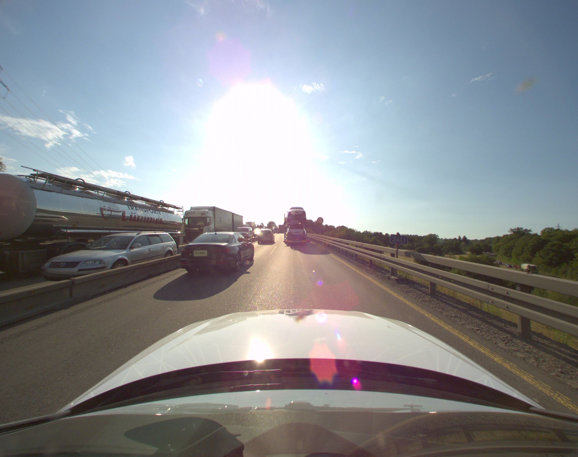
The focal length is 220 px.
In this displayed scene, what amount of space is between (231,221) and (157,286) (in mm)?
24528

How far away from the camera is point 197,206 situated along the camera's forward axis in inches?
912

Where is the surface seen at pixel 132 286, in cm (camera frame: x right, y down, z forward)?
(-441, 161, 593)

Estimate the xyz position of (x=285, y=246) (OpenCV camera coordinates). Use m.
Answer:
(-0.66, 1.75, 20.27)

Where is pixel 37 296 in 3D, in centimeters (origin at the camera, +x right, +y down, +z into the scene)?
(-468, 124, 396)

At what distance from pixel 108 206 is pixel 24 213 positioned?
316cm

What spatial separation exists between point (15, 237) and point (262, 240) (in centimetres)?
1764

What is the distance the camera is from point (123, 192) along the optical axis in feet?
39.0

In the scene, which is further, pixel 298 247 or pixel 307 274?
pixel 298 247

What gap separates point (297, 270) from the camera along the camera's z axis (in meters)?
8.12

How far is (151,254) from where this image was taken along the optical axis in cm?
823

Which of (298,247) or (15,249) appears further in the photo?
(298,247)

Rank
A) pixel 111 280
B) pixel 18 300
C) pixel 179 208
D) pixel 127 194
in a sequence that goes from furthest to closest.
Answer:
1. pixel 179 208
2. pixel 127 194
3. pixel 111 280
4. pixel 18 300

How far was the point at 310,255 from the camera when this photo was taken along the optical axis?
1296 centimetres

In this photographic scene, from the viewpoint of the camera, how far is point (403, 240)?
21.4 ft

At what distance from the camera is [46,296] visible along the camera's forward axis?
412 cm

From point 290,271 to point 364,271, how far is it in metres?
2.64

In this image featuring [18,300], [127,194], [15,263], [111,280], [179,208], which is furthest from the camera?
[179,208]

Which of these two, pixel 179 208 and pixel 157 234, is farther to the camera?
pixel 179 208

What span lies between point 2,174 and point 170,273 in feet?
20.4

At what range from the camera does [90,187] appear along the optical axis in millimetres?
9642

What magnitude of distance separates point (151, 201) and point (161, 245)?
6.00 meters

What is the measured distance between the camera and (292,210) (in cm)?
2017
